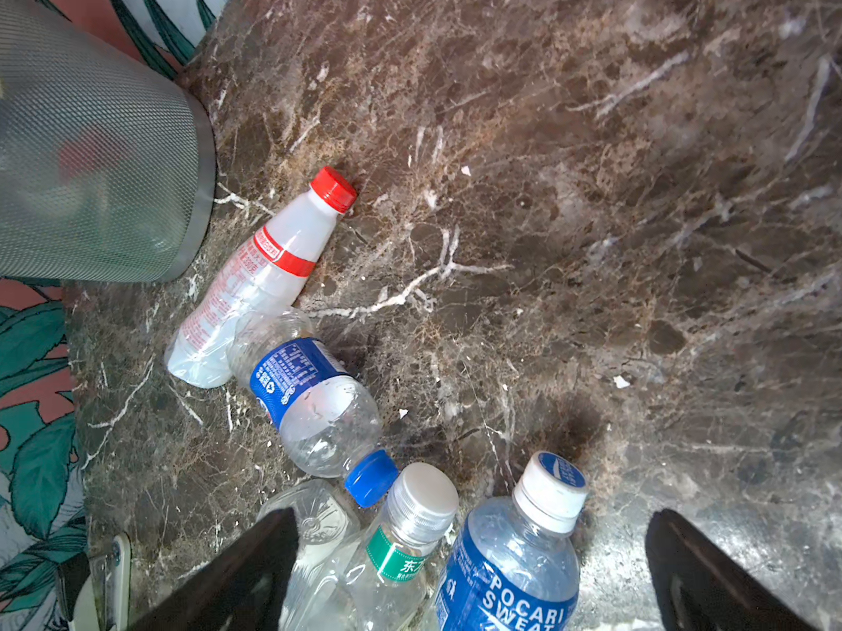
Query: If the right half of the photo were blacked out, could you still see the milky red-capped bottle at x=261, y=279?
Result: Yes.
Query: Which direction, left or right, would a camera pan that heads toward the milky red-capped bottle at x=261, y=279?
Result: Left.
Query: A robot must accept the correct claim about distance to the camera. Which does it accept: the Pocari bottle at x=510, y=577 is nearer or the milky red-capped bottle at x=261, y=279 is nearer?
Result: The Pocari bottle is nearer.
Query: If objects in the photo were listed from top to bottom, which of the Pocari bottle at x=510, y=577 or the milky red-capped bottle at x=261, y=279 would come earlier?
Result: The milky red-capped bottle.
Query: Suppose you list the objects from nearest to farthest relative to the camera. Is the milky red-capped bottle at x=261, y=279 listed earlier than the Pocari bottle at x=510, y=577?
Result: No.
